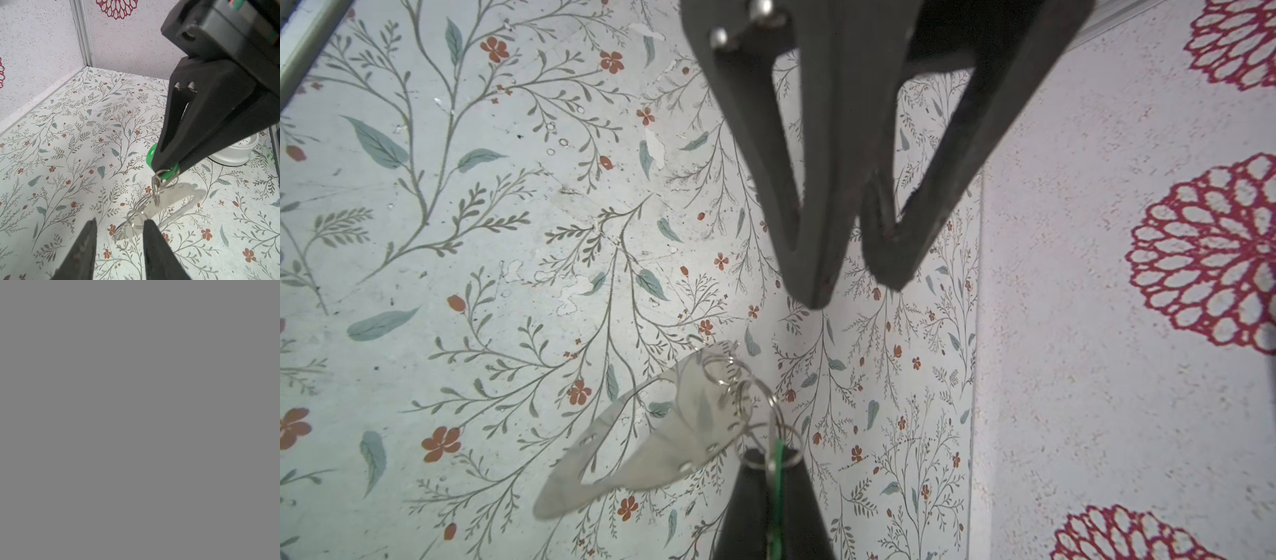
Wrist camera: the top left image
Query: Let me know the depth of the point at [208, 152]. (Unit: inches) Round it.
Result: The range from the camera to the point at [208, 152] is 4 inches.
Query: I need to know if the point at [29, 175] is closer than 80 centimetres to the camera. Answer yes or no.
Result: yes
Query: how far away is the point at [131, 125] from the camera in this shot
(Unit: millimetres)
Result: The point at [131, 125] sits 468 millimetres from the camera.
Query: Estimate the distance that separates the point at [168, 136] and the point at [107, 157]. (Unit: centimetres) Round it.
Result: As the crow flies, the point at [168, 136] to the point at [107, 157] is 29 centimetres.
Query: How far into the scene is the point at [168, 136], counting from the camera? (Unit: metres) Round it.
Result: The z-distance from the camera to the point at [168, 136] is 0.13 metres.
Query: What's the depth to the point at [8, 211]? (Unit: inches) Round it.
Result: The point at [8, 211] sits 12 inches from the camera.
